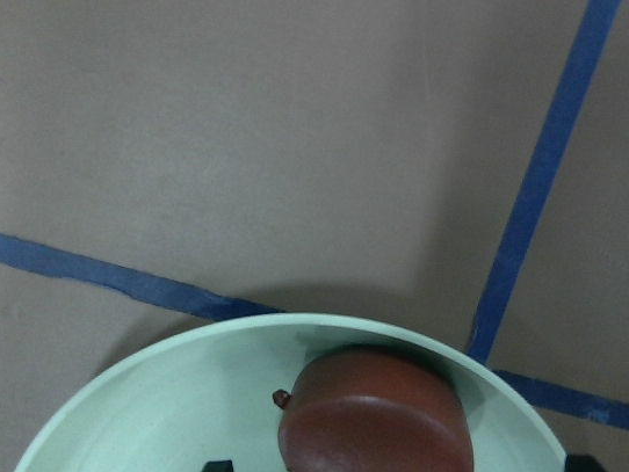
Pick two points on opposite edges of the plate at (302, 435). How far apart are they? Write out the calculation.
Real span ≈ 15.7 cm
Edges: (37, 435), (552, 435)
Span in pixels = 552 - 37 = 515 px
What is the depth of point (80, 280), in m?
0.177
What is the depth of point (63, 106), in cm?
16.5
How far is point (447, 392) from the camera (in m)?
0.167
